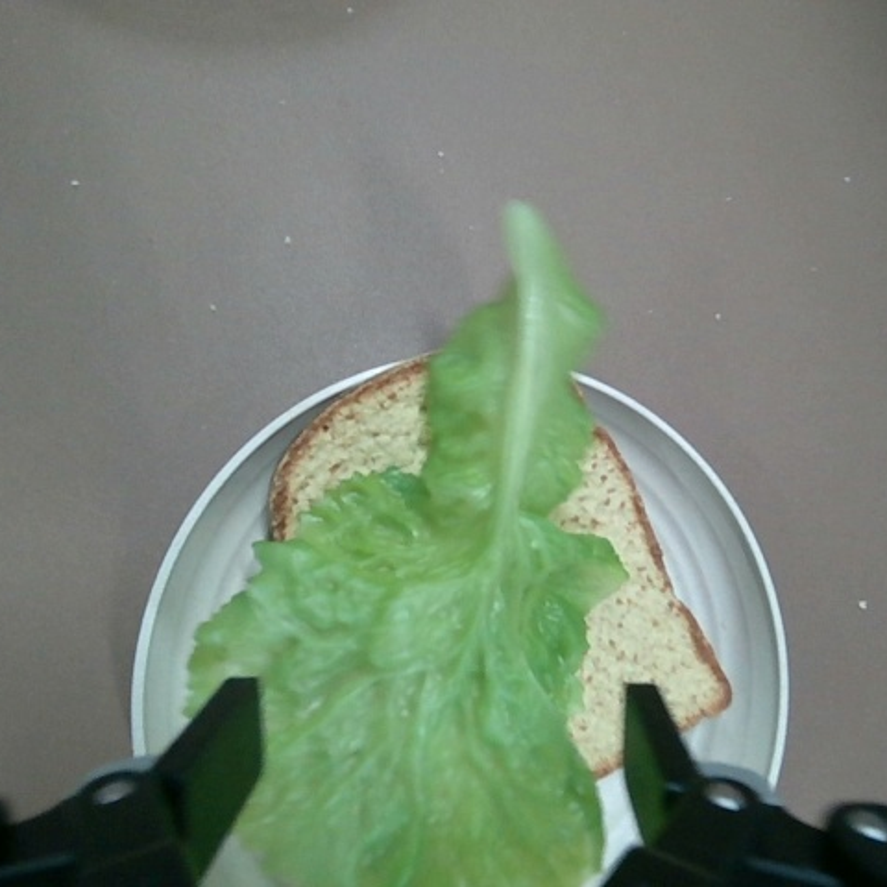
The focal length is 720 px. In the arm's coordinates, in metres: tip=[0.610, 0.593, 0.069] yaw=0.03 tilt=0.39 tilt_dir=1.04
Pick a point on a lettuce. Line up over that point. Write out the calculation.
Lettuce: pixel (413, 642)
Spot straight below the gripper: (434, 695)
Error right in the picture ~ -0.006 m
Error up in the picture ~ 0.014 m
Picture right, in the arm's axes = (cos(yaw), sin(yaw)) = (cos(0.03), sin(0.03)) = (1.000, 0.030)
Picture up, in the arm's axes = (-sin(yaw), cos(yaw)) = (-0.030, 1.000)
Move = error right * picture right + error up * picture up = -0.006 * (1.000, 0.030) + 0.014 * (-0.030, 1.000) = (-0.006, 0.014) m
New position = tip + move = (0.610, 0.593) + (-0.006, 0.014) = (0.604, 0.607) m
Length of the move = sqrt((-0.006)**2 + 0.014**2) = 0.015 m
Lined up before moving (within 0.02 m)? 0.015 < 0.02, so yes
